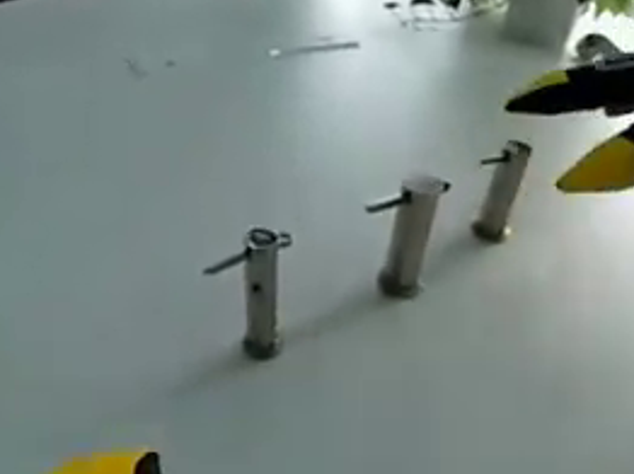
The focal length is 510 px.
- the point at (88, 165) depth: 35 cm
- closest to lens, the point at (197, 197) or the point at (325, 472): the point at (325, 472)
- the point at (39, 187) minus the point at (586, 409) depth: 11 cm
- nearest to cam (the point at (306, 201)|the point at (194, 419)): the point at (194, 419)
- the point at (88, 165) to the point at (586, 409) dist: 36 cm
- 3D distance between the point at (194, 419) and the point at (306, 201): 17 cm
